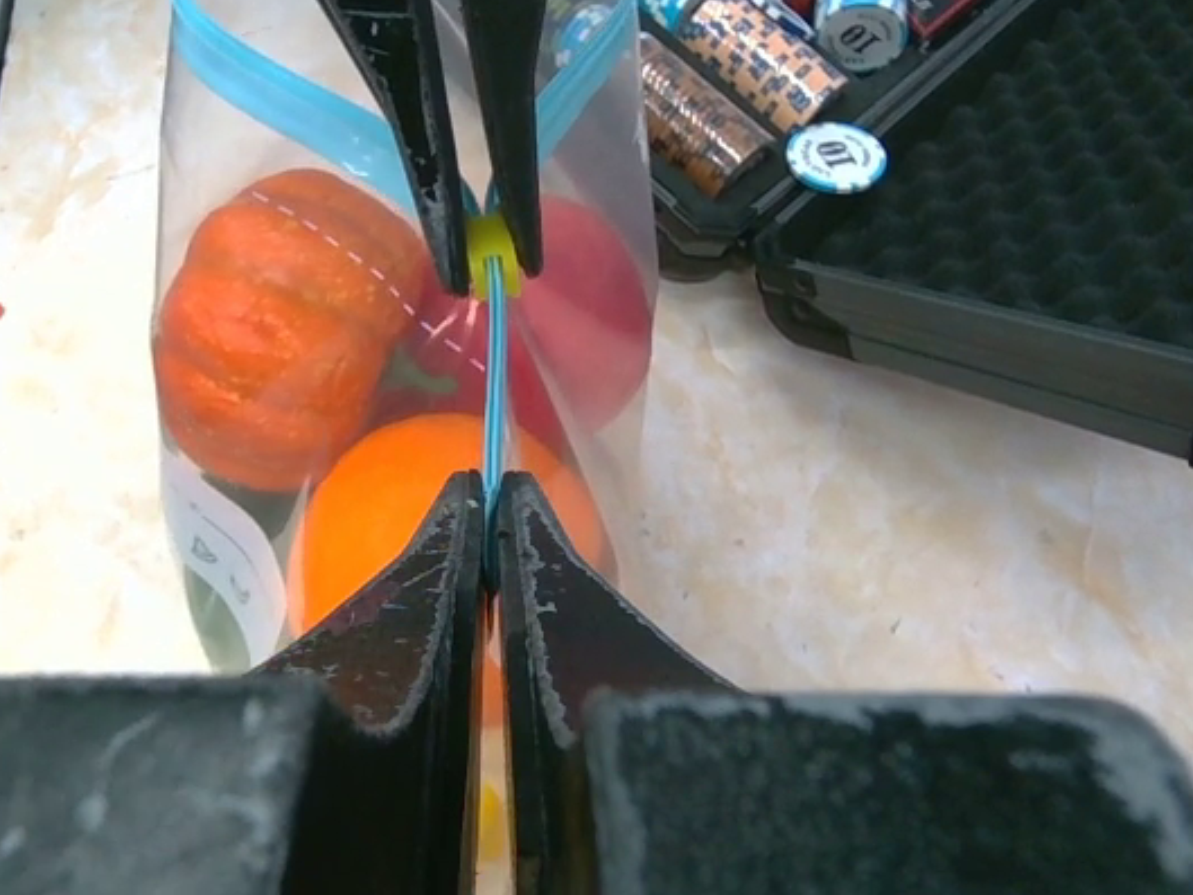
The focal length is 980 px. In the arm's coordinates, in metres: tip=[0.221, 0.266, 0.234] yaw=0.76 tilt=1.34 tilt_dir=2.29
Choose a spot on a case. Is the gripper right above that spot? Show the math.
Case: pixel (1155, 249)
Spot straight below the gripper: (403, 702)
Gap right in the image ≈ 0.246 m
Gap up in the image ≈ 0.139 m
Image right, in the arm's axes = (cos(yaw), sin(yaw)) = (cos(0.76), sin(0.76)) = (0.725, 0.689)
Image up, in the arm's axes = (-sin(yaw), cos(yaw)) = (-0.689, 0.725)
Move = gap right × image right + gap up × image up = 0.246 × (0.725, 0.689) + 0.139 × (-0.689, 0.725) = (0.083, 0.270) m
Goal = tip + move = (0.221, 0.266) + (0.083, 0.270) = (0.304, 0.536) m
Length of the move = √(0.083² + 0.270²) = 0.282 m
Lined up (within 0.02 m)? 0.282 ≥ 0.02, so no
